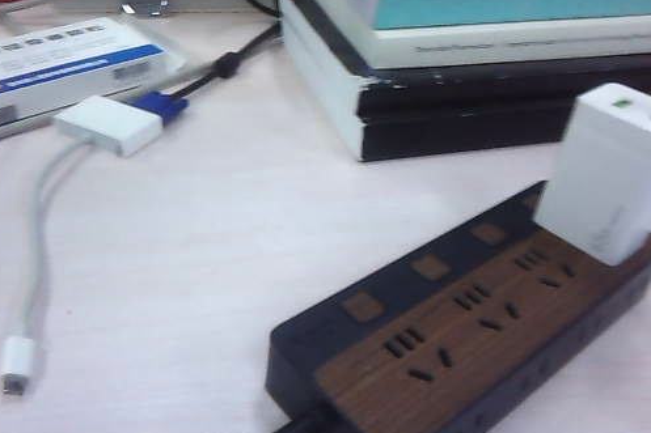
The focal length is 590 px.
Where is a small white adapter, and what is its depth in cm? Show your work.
Location: (621, 156)
Endpoints: (576, 245), (647, 95)
Span in pixels = √((647 − 576)² + (245 − 95)²) = 166 px
True span ≈ 7.2 cm
Distance from the camera = focal length × true span / span in pixels = 590 × 7.2 / 166 = 25.6 cm
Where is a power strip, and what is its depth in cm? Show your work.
Location: (426, 349)
Endpoints: (411, 252), (530, 391)
Span in pixels = √((530 − 411)² + (391 − 252)²) = 183 px
True span ≈ 7.4 cm
Distance from the camera = focal length × true span / span in pixels = 590 × 7.4 / 183 = 23.9 cm
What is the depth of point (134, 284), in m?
0.29
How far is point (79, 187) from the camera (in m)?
0.35
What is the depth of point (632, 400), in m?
0.25
